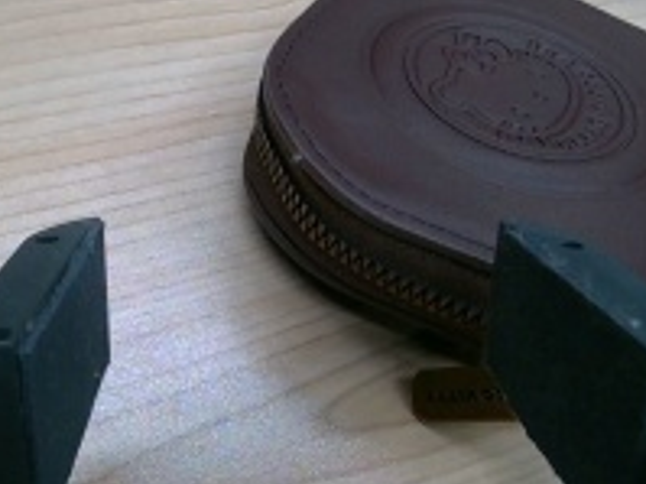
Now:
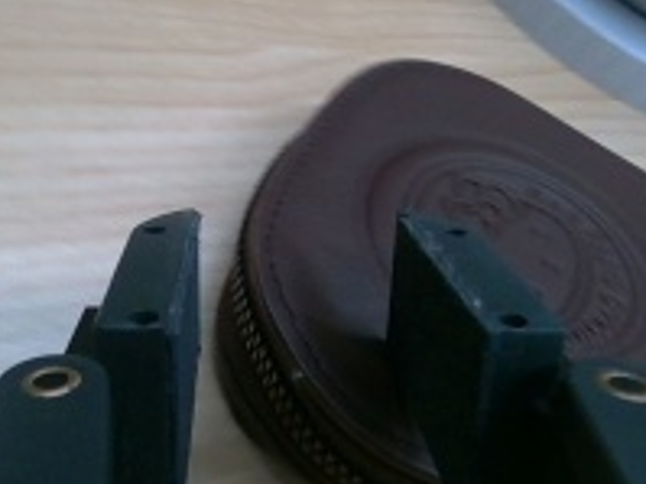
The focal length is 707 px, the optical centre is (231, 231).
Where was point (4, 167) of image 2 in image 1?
[76, 102]
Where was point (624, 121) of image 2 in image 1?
out of view
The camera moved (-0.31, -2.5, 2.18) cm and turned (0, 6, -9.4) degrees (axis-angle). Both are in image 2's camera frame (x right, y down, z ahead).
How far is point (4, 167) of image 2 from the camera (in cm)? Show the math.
Match in image 1: (76, 102)
Lens distortion: small
Without the rotation = (76, 102) rotated by (0, -6, 9.4) degrees = (21, 68)
Disparity in y = 68 - 167 = -99 px
Pixels from centre = 68 - 231 = -163 px
Depth = (focal length * move down - pixels from centre * move ahead) / disparity = (707 * (-2.5) - (-163) * 2.18) / (-99) = (-1767.5 - (-355.34)) / (-99) = -1412.16 / (-99) = 14.3 cm
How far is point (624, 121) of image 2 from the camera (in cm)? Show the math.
Match in image 1: out of view, so can't triangulate
Estimated depth ≈ 23.2 cm
